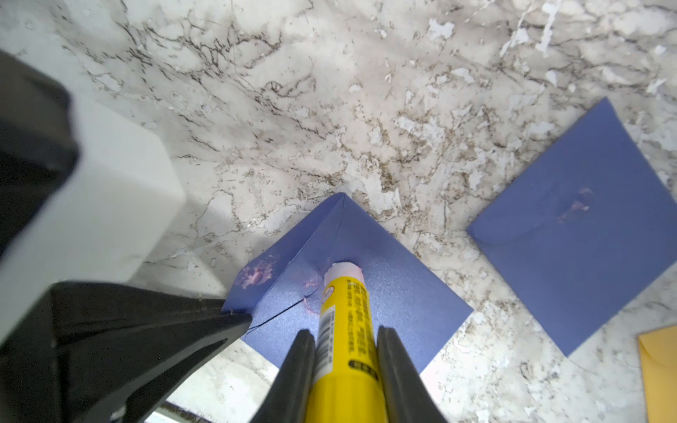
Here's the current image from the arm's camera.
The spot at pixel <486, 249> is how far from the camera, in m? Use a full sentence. The spot at pixel <486, 249> appears at a camera distance of 0.149 meters.
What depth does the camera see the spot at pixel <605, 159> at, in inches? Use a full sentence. From the lens, the spot at pixel <605, 159> is about 5.8 inches away.
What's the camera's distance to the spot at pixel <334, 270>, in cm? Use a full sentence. The spot at pixel <334, 270> is at a depth of 12.5 centimeters.
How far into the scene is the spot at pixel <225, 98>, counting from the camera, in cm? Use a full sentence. Along the camera's viewing axis, the spot at pixel <225, 98> is 14.3 centimeters out.
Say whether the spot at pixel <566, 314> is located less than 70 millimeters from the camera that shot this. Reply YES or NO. NO
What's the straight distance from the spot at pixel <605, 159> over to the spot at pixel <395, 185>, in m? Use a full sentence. The vector from the spot at pixel <605, 159> to the spot at pixel <395, 185> has a length of 0.132 meters.
